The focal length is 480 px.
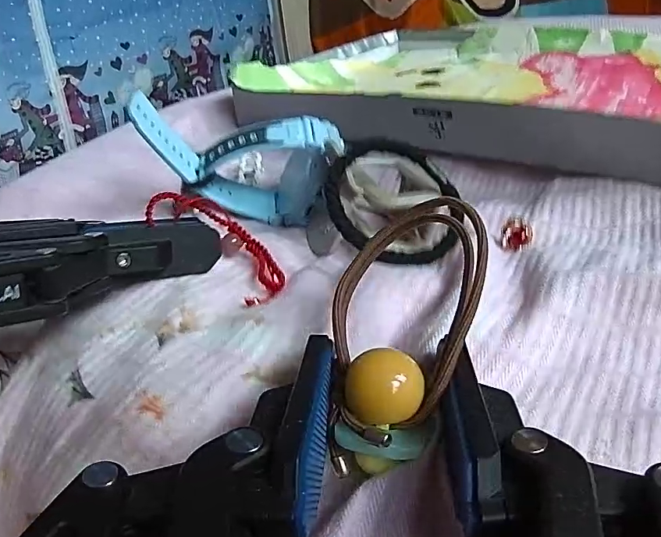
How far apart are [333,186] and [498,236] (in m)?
0.071

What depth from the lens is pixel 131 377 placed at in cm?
12.9

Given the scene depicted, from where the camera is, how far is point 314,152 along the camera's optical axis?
22.3 centimetres

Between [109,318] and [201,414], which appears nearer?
[201,414]

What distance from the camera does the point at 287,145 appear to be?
218 mm

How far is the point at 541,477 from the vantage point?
0.224 feet

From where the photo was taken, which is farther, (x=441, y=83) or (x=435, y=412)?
(x=441, y=83)

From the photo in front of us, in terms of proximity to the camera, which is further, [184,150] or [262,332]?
[184,150]

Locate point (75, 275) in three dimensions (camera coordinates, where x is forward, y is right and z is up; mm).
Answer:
(132, -78, -3)

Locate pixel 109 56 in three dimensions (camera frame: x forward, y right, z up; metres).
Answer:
(0.874, -0.483, 0.435)

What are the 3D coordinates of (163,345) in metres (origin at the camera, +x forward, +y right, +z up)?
(0.140, -0.051, -0.024)

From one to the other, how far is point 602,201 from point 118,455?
0.689 feet

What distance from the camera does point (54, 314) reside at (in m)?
0.128

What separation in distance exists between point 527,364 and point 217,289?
10.8 centimetres

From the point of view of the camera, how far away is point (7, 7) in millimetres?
662

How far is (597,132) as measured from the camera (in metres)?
0.191

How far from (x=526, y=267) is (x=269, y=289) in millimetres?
92

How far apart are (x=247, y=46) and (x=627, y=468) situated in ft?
4.327

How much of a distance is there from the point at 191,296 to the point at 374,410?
8.9 centimetres

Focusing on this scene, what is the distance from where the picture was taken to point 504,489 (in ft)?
0.237

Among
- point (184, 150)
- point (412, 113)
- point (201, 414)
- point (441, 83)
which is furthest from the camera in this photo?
point (441, 83)

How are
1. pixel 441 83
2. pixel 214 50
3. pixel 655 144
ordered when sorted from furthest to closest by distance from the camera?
pixel 214 50, pixel 441 83, pixel 655 144

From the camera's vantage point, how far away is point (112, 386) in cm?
12.7
